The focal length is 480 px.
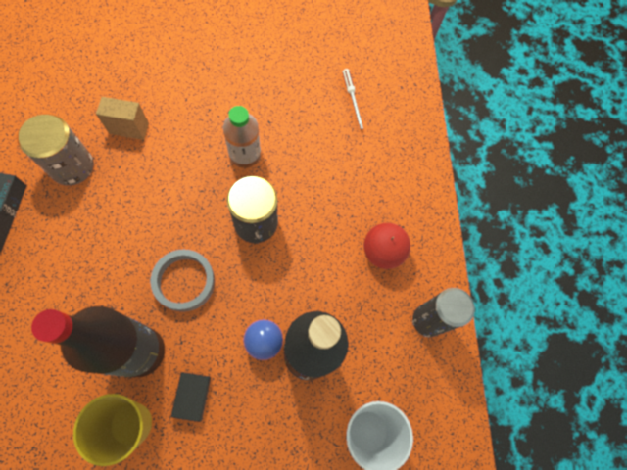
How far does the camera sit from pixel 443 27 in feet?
6.034

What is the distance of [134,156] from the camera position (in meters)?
0.830

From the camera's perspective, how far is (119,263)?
76.9 centimetres

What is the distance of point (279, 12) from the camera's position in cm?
94.5

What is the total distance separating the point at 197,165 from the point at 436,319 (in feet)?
1.545

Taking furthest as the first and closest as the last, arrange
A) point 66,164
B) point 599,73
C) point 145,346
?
point 599,73 > point 66,164 > point 145,346

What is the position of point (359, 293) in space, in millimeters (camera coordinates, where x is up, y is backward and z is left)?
(-95, -779, -74)

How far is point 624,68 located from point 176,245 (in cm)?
187.5

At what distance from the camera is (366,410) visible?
703mm

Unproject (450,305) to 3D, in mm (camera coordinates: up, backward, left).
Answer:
(-94, -645, -183)

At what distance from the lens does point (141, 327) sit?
2.073 feet

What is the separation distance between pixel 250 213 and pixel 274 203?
39mm

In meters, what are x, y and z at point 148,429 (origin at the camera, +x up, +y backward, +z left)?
(-0.270, -0.667, 0.229)

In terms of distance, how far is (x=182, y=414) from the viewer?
68.4 centimetres

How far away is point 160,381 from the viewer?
28.27 inches

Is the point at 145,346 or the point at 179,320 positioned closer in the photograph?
the point at 145,346

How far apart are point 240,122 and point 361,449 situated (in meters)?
0.515

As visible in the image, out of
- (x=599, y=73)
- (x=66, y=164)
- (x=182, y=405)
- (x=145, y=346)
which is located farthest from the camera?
(x=599, y=73)

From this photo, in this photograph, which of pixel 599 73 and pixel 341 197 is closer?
pixel 341 197

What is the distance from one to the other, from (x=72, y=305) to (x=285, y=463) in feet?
1.323

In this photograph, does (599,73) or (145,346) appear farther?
(599,73)

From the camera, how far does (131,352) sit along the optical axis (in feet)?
1.899

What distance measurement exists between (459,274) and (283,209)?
0.315 metres
